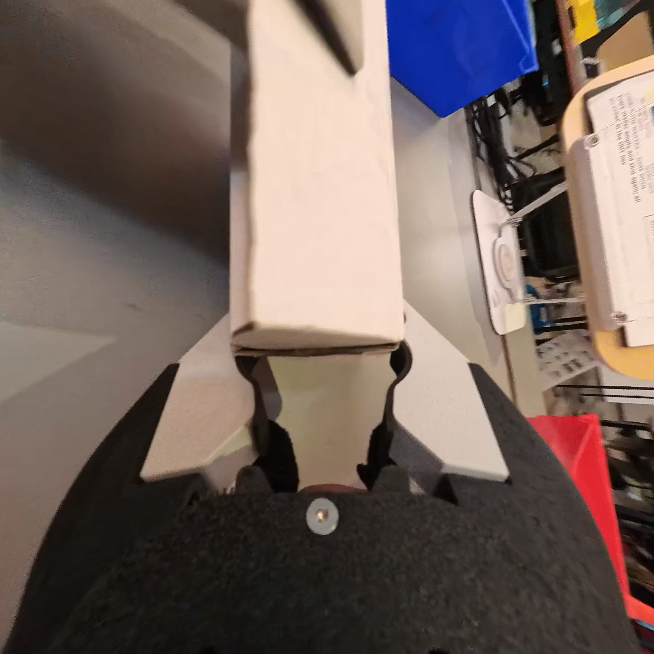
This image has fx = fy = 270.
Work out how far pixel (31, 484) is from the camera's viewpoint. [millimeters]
roughly 99 mm
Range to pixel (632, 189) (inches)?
roughly 11.6 in
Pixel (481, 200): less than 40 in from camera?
yes
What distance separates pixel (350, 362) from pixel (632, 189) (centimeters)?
roughly 36.4 cm
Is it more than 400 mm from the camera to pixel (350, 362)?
no
